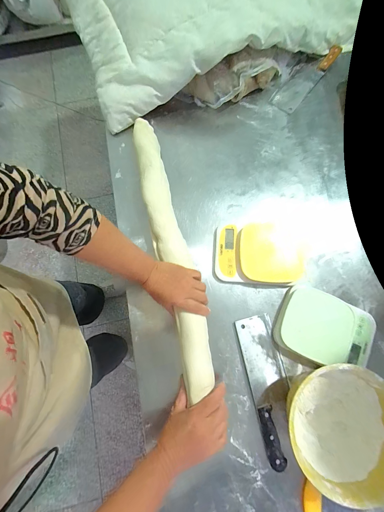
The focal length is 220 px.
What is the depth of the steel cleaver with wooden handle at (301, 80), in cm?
66.1
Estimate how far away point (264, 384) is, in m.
0.459
